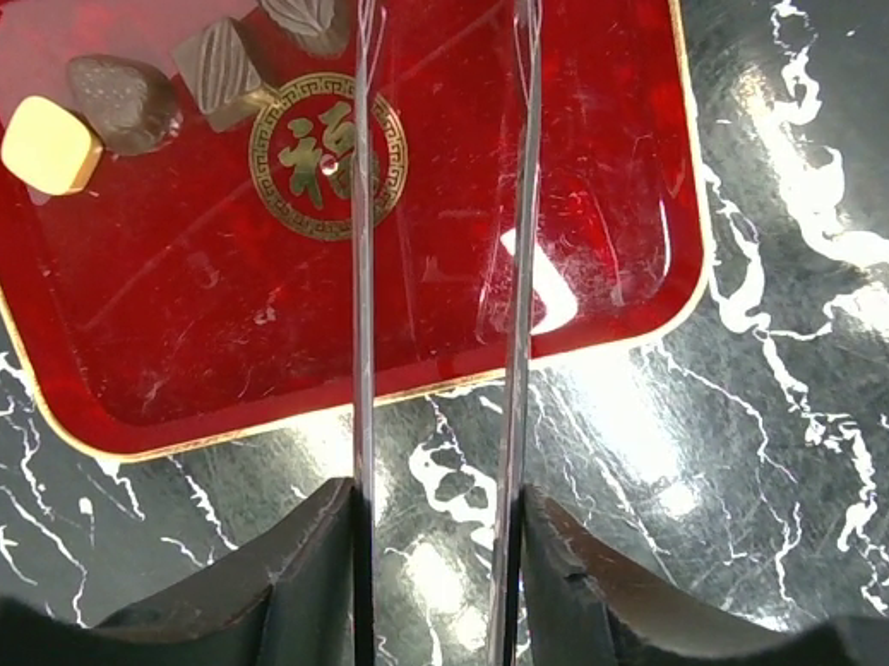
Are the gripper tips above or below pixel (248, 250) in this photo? below
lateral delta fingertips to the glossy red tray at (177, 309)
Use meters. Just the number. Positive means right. -0.099
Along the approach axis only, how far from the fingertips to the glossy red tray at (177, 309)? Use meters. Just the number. 0.107
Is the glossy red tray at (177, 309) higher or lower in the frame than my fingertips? higher
